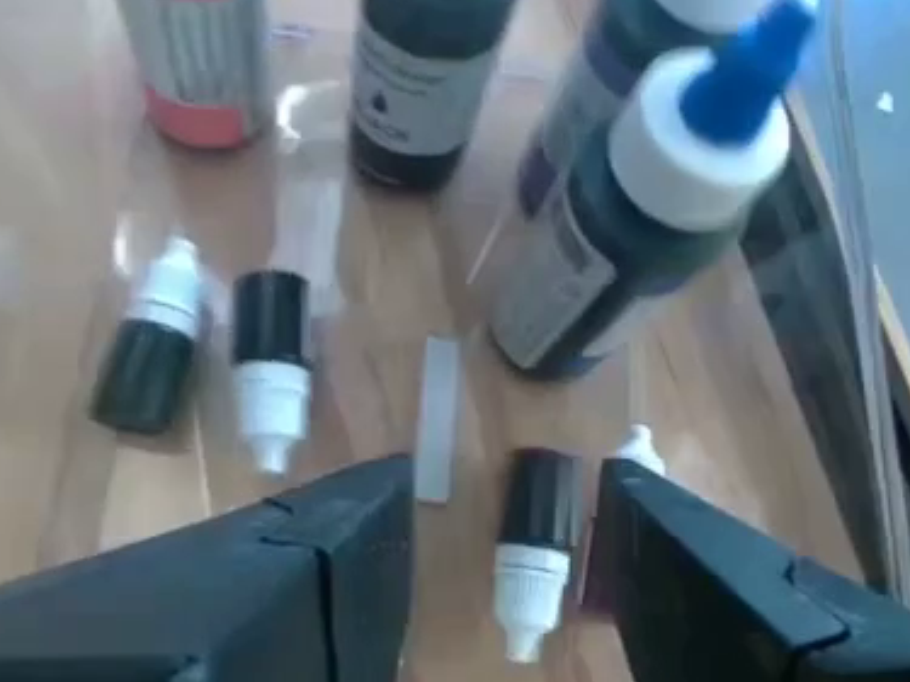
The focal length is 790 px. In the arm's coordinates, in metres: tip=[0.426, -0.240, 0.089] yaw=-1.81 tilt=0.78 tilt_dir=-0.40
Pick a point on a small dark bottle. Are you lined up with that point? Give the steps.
Small dark bottle: pixel (530, 530)
Where the gripper would land if lowered vertically: (428, 575)
Error right in the picture ≈ 0.022 m
Error up in the picture ≈ 0.010 m
Picture right, in the arm's axes = (cos(yaw), sin(yaw)) = (cos(-1.81), sin(-1.81)) = (-0.237, -0.972)
Picture up, in the arm's axes = (-sin(yaw), cos(yaw)) = (0.972, -0.237)
Move = error right · picture right + error up · picture up = 0.022 · (-0.237, -0.972) + 0.010 · (0.972, -0.237) = (0.005, -0.024) m
Goal = tip + move = (0.426, -0.240) + (0.005, -0.024) = (0.431, -0.264) m
Length of the move = √(0.005² + (-0.024)²) = 0.025 m
Lined up (within 0.02 m)? 0.025 ≥ 0.02, so no
